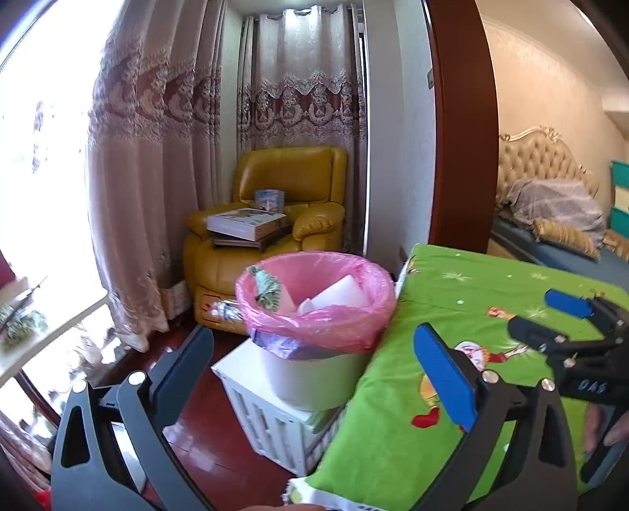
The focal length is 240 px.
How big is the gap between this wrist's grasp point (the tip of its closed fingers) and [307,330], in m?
0.140

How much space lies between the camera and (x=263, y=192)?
1.503 meters

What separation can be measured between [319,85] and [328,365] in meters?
1.995

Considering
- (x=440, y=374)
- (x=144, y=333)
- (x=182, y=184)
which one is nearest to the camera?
(x=440, y=374)

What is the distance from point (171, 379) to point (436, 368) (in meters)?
0.102

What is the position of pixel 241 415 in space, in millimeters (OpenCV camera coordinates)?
(-189, 411, 519)

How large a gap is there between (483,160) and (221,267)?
127.7 centimetres

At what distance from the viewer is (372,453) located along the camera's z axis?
5.83 inches

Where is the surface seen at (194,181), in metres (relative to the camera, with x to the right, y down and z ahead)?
(-0.767, -0.494, 1.365)

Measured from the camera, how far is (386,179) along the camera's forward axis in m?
1.620

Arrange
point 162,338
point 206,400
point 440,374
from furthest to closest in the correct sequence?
point 162,338 → point 206,400 → point 440,374

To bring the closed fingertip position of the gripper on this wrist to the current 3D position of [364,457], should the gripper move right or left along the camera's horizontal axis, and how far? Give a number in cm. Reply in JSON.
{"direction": "right", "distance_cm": 4.2}

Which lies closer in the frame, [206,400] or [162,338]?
[206,400]

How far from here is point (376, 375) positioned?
236mm

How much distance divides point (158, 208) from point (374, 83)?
5.327 feet

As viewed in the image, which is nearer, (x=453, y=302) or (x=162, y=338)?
(x=453, y=302)

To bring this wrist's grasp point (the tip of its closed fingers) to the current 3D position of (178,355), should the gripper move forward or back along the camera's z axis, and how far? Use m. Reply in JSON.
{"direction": "back", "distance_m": 0.053}

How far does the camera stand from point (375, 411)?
7.49 inches

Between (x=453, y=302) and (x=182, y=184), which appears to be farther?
(x=182, y=184)

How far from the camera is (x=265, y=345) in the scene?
0.296 m

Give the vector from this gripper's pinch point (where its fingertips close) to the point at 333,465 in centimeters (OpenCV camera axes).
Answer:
(1.6, 13.2, 1.2)

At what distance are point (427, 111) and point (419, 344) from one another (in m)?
1.137

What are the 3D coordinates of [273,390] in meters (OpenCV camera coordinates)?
(-0.074, 0.242, 0.393)

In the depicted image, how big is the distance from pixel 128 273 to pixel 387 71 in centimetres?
200.5

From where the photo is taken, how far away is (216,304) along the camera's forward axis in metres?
1.185

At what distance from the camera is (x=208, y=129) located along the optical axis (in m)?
1.330

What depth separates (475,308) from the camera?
323mm
